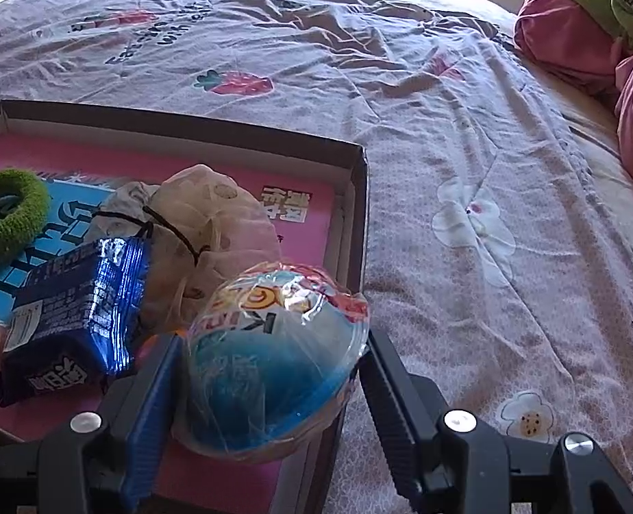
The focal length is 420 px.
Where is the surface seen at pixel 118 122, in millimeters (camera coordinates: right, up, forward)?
(-142, 97, 268)

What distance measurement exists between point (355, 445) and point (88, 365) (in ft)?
0.338

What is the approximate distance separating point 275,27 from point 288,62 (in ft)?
0.447

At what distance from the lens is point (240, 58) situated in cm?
41.8

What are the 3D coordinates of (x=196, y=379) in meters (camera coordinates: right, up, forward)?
(-0.028, -0.029, 0.094)

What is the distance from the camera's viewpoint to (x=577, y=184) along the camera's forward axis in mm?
308

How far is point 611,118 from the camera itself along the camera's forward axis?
22.39 inches

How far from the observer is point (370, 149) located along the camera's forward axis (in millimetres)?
325

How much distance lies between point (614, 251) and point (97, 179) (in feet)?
1.261

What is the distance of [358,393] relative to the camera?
0.168 m

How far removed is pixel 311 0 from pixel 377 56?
10.53 inches

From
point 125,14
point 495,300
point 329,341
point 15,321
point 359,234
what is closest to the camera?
point 329,341

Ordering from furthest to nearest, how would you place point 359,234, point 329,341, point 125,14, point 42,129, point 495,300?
point 125,14
point 42,129
point 495,300
point 359,234
point 329,341

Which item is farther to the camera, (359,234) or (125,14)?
(125,14)

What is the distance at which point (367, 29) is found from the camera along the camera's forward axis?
54.8 cm

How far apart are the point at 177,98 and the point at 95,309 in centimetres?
27.4

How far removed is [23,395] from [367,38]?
569 mm

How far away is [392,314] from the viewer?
20.6 cm

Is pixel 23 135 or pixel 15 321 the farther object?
pixel 23 135

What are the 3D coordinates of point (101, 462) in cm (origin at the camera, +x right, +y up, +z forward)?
(-3.9, -4.0, 6.5)

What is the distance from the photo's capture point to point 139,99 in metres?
0.336

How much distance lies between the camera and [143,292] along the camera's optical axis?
152mm

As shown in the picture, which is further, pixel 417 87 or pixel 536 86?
pixel 536 86
